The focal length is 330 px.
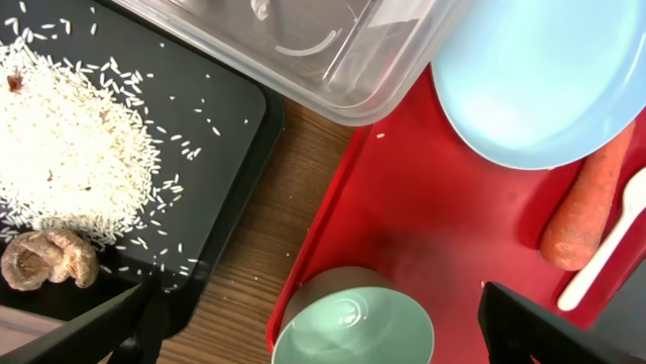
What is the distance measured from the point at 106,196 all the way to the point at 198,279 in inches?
3.20

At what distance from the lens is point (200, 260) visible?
239 millimetres

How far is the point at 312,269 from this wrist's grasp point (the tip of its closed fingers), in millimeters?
167

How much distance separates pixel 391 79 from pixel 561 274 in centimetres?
29.6

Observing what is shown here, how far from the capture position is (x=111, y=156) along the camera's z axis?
20.0 cm

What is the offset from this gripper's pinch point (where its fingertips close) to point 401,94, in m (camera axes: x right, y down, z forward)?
(0.029, -0.066, 0.025)

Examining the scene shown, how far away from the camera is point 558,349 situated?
0.209ft

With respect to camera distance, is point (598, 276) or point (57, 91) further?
point (598, 276)

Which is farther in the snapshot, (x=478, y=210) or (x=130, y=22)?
(x=478, y=210)

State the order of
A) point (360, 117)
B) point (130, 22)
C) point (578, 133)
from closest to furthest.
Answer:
point (360, 117)
point (130, 22)
point (578, 133)

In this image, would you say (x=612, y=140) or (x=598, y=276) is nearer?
(x=612, y=140)

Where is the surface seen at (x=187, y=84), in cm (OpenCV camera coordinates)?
(-8.4, -6.1, 20.1)

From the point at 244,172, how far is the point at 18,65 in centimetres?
13.8

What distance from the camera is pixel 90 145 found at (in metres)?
0.194

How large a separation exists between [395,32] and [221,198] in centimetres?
15.4

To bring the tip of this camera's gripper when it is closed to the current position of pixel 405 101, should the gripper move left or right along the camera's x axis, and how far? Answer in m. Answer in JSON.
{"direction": "right", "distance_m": 0.057}

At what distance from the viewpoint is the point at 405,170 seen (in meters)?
0.245

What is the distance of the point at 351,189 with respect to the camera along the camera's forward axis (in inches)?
9.55

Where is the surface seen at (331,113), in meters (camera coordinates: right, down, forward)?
(0.003, -0.025, 0.120)

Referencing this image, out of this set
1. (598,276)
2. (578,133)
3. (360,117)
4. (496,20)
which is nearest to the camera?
(360,117)

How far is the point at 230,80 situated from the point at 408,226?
170 mm

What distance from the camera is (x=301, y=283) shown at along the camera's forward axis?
0.851 ft

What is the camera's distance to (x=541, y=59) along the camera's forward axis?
0.756 ft

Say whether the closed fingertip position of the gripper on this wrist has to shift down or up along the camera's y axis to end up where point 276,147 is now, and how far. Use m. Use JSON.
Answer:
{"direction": "up", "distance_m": 0.058}

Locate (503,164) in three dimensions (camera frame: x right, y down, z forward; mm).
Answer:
(131, -14, 239)

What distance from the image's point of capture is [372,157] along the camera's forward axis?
23.7 centimetres

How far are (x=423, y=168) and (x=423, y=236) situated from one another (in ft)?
0.190
